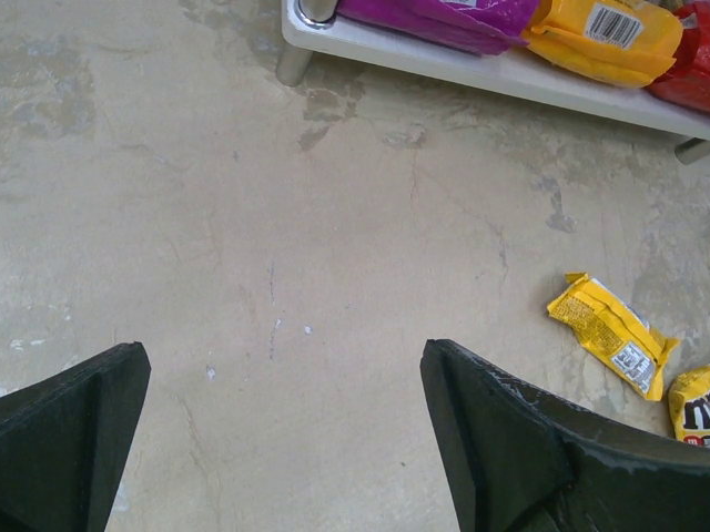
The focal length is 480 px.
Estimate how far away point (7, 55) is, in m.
0.32
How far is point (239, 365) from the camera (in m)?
0.31
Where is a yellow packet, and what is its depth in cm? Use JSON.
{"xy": [619, 337], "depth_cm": 38.7}
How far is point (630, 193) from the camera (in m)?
0.48
